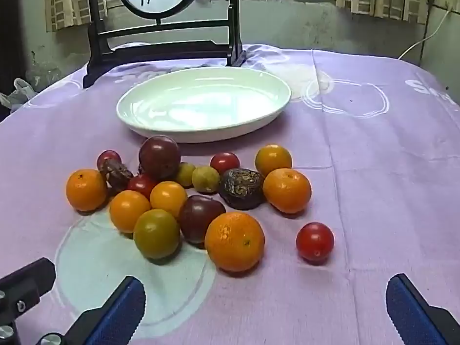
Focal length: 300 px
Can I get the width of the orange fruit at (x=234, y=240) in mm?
Roughly 41mm.
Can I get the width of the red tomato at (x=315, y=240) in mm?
Roughly 27mm.
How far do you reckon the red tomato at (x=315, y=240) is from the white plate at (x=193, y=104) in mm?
Roughly 319mm.
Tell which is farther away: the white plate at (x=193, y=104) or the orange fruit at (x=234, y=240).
The white plate.
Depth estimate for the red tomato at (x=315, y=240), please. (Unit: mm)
Roughly 211mm.
